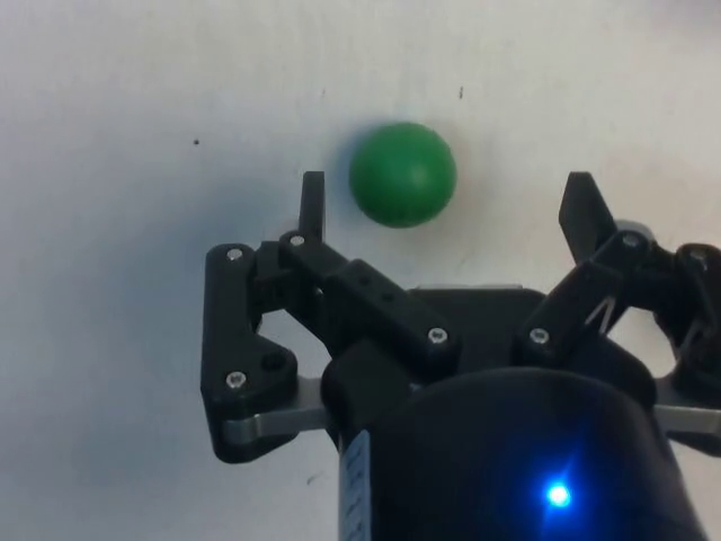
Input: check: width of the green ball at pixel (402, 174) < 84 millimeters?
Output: yes
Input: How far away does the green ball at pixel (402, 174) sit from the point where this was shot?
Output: 10.4 inches
